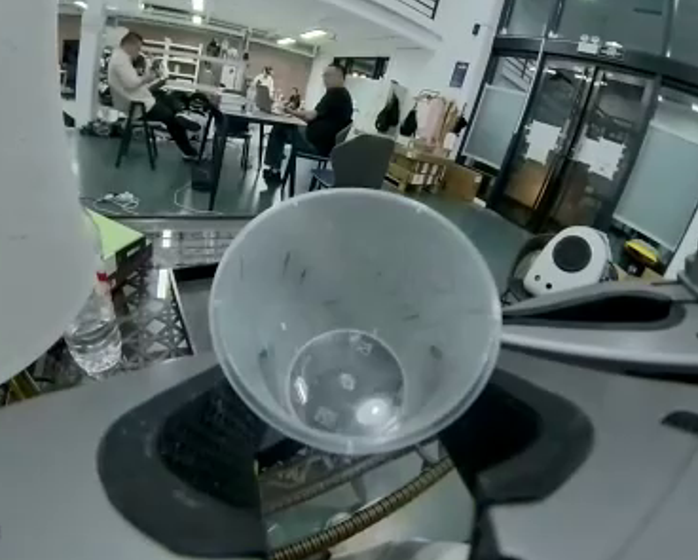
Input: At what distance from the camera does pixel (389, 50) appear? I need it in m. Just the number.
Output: 4.36
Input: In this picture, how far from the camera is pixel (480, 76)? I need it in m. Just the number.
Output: 3.56
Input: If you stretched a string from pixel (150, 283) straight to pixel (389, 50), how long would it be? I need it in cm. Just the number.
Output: 602
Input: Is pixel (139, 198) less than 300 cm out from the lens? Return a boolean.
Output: true
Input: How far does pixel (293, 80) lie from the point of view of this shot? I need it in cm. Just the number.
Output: 417
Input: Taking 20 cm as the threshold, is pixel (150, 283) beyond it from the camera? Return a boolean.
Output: true
